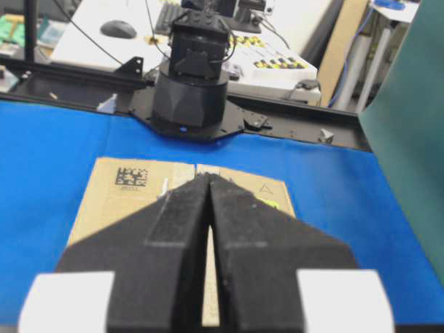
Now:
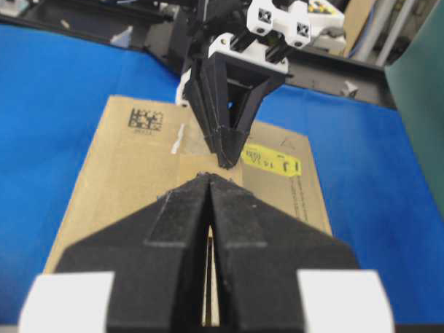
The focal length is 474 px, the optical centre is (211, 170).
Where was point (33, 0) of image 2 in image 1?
[23, 76]
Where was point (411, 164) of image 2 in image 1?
[390, 202]
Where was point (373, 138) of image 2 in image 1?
[352, 180]
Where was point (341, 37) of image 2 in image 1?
[316, 88]
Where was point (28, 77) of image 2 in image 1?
[20, 147]
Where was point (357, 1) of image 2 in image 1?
[331, 54]
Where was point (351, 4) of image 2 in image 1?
[325, 58]
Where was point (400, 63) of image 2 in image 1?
[372, 107]
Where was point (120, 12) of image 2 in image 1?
[104, 82]
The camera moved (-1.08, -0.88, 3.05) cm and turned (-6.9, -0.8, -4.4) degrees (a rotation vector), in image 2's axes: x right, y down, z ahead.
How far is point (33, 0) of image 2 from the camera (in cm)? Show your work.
Same point in image 1: (23, 76)
Lens distortion: small
Corrected for the turn = (23, 76) rotated by (6.9, 0.8, 4.4) degrees = (35, 1)
Parallax in x = 35 - 33 = 2 px, too small to triangulate
Depth ≈ 86.3 cm
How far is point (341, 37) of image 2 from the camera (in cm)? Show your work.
Same point in image 1: (316, 88)
Lens distortion: small
Corrected for the turn = (316, 88) rotated by (6.9, 0.8, 4.4) degrees = (334, 36)
Parallax in x = 334 - 341 = -7 px, too small to triangulate
Depth ≈ 115.4 cm
